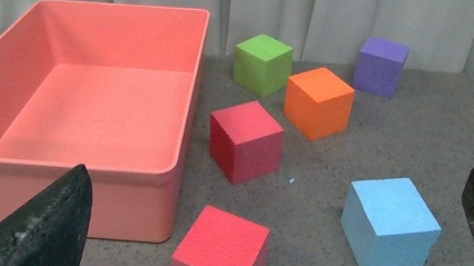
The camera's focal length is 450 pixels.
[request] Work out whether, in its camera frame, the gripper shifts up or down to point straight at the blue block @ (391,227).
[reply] Down.
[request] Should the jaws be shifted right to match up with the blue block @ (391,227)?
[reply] Yes.
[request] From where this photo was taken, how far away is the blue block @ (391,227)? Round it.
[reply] 0.38 m.
